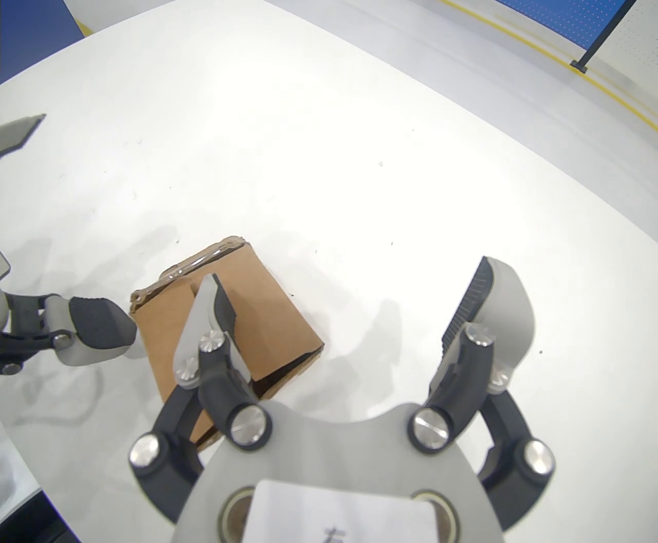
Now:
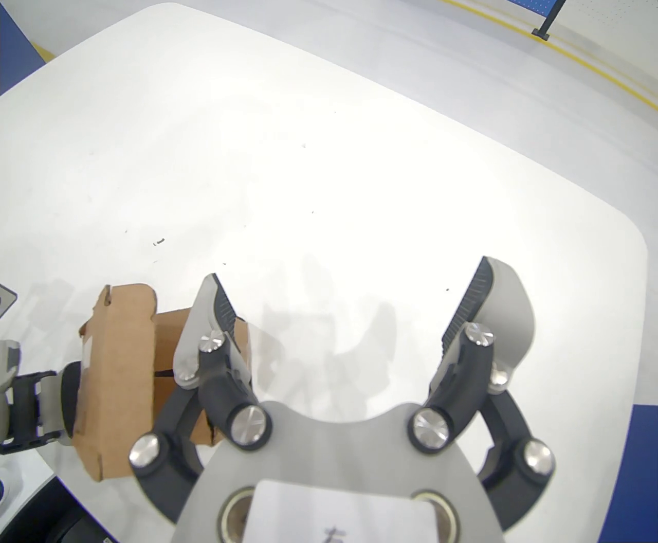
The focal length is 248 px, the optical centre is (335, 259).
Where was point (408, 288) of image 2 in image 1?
hidden
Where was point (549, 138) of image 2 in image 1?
[581, 172]
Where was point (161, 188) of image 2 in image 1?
[219, 193]
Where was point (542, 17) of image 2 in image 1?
[582, 50]
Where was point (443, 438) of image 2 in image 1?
on the gripper
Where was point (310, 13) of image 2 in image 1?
[352, 18]
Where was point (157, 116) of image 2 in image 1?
[216, 108]
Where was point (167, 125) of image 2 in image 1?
[227, 120]
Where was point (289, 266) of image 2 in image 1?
[367, 304]
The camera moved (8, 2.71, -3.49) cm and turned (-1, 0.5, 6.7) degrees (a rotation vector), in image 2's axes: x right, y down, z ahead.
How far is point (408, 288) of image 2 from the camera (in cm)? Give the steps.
In image 1: hidden, so can't triangulate
Depth ~ 26.4 cm
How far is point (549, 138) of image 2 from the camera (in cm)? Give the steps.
In image 1: (581, 172)
Lens distortion: too large to triangulate
Depth ~ 137.7 cm
